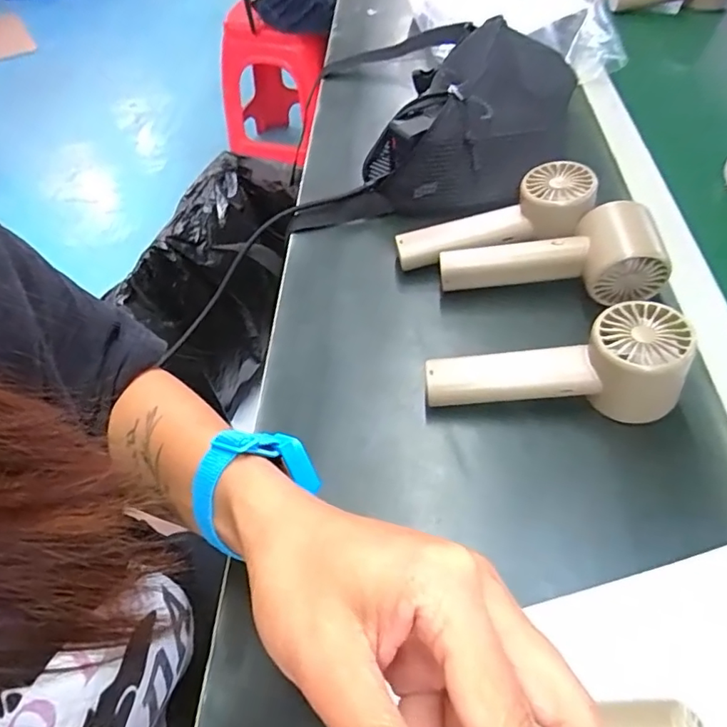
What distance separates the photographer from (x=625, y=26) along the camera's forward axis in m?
0.737

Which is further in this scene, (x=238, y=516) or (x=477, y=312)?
(x=477, y=312)

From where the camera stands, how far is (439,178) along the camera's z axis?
1.577ft

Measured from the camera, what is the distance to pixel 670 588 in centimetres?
29.9

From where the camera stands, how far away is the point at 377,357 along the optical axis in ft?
1.334

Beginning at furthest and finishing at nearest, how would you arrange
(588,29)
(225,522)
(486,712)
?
1. (588,29)
2. (225,522)
3. (486,712)

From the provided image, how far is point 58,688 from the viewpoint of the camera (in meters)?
0.187

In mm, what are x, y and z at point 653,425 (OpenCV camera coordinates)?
(185, 39, 353)

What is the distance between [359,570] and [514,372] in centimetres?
22.7

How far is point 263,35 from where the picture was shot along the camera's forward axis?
1400 mm

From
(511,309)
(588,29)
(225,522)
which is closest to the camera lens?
(225,522)

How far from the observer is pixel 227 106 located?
1.595 m

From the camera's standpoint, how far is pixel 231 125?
163.3 centimetres

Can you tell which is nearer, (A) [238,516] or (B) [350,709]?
(B) [350,709]

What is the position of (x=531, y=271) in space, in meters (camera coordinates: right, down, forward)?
(0.128, -0.071, 0.416)

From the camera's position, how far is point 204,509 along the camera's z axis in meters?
0.236

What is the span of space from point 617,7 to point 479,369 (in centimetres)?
67.1

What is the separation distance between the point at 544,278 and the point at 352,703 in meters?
0.346

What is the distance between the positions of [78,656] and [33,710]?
0.066 feet

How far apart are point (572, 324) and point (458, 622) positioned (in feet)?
0.984

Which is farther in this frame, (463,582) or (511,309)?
(511,309)

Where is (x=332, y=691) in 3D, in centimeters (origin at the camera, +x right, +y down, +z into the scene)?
(-0.9, 9.0, 14.9)

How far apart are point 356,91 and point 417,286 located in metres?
0.356
